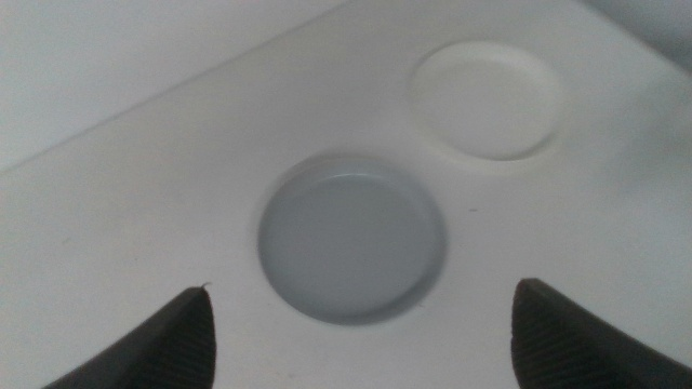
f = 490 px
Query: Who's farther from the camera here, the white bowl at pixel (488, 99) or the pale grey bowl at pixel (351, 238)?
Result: The white bowl, it's more distant.
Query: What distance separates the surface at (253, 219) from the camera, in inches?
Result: I'd estimate 20 in.
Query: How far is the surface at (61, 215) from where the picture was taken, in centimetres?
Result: 51 cm or so.
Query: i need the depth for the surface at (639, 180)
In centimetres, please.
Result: It's 55 cm away.
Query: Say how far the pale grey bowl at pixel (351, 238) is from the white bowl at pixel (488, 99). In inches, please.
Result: They're about 10 in apart.
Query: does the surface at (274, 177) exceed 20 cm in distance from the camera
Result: yes
